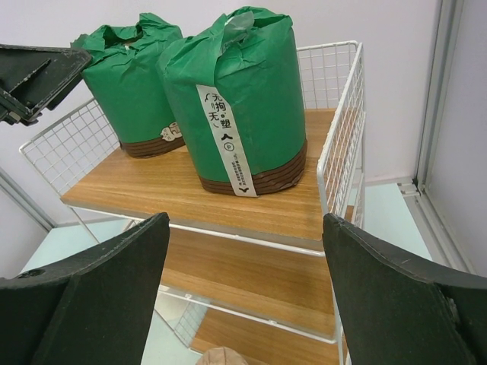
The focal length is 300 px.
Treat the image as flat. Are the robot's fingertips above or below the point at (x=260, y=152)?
below

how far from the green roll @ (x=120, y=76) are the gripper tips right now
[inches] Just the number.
8.6

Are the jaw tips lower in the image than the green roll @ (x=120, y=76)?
yes

